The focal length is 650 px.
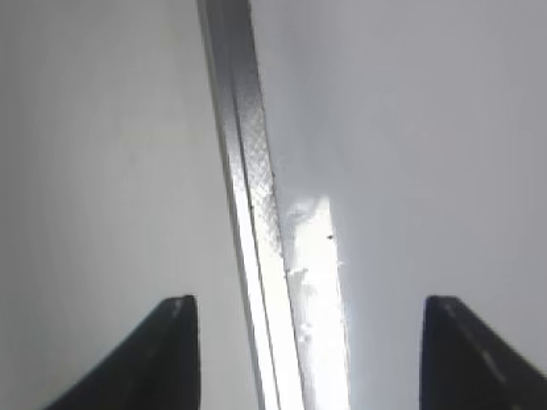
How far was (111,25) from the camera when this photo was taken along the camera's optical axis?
0.773 ft

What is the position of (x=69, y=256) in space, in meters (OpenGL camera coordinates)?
(-0.079, -0.020, -0.254)

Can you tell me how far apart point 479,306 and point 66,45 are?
0.654ft

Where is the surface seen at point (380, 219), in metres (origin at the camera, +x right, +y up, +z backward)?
(0.044, -0.006, -0.267)

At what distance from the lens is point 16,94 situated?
23.7 cm

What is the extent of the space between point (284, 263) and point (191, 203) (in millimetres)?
45

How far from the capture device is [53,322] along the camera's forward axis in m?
0.26

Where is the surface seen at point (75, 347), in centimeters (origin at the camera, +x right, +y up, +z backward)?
(-7.8, -5.6, -26.3)

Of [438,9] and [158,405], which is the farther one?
[438,9]

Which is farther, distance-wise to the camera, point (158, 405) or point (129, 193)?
point (129, 193)

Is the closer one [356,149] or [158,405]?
[158,405]

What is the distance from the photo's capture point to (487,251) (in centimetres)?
27.8

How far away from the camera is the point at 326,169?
10.18 inches

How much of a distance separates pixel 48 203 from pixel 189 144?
0.06m

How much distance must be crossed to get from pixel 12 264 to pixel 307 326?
4.68 inches

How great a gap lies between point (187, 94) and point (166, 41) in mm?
21

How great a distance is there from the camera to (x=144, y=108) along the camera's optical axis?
9.63 inches

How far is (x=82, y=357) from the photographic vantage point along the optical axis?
26.4 centimetres

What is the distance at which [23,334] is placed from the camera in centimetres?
25.9

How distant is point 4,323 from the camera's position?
0.26m

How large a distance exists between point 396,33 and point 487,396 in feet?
0.62
